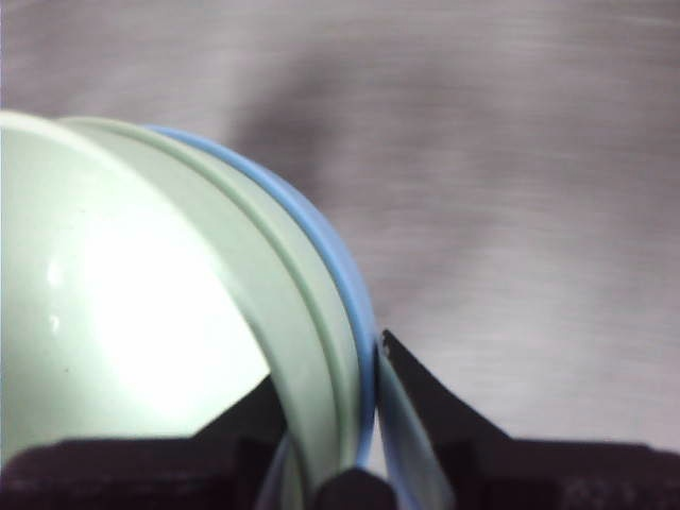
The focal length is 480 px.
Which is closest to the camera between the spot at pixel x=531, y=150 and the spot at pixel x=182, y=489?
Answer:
The spot at pixel x=182, y=489.
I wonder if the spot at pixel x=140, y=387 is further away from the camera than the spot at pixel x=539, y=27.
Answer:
No.
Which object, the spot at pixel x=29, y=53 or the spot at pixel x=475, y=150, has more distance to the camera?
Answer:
The spot at pixel x=29, y=53.
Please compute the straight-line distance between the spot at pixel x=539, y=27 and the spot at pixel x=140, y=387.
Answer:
Around 8.0 inches.
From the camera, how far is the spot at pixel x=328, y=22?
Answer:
Around 8.8 inches.
